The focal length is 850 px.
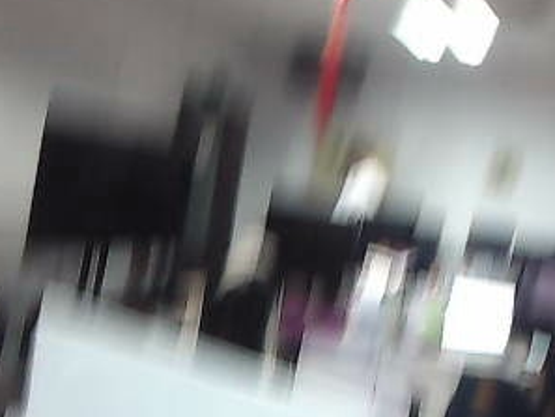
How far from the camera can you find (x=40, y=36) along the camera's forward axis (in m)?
5.550

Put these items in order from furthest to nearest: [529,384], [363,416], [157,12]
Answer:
[157,12] → [529,384] → [363,416]

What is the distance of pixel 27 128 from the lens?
5.451 meters

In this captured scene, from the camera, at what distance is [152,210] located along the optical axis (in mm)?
4633

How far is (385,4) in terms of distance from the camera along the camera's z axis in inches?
213.45

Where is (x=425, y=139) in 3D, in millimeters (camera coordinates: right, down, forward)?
(1106, -518, 6323)

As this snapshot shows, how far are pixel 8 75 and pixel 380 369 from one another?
2961mm

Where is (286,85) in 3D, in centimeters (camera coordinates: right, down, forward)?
(7.3, -93.2, 646.3)

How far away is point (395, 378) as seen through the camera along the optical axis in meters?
4.062

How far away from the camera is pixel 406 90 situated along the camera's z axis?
6431mm

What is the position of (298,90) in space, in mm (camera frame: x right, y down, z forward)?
(158, -890, 6462)

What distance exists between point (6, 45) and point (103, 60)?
72.5 cm

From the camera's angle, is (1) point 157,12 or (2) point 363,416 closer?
(2) point 363,416

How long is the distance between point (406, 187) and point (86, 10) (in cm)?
257.5

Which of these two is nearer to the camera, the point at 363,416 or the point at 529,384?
the point at 363,416

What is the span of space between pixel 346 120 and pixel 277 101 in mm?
545

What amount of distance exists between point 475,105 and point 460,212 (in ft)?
2.606

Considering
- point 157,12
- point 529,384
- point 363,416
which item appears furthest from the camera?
point 157,12

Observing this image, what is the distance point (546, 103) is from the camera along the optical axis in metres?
6.055

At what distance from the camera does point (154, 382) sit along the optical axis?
3.392 ft

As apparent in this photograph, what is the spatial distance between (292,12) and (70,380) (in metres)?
4.853

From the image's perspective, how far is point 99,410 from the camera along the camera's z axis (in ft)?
3.551
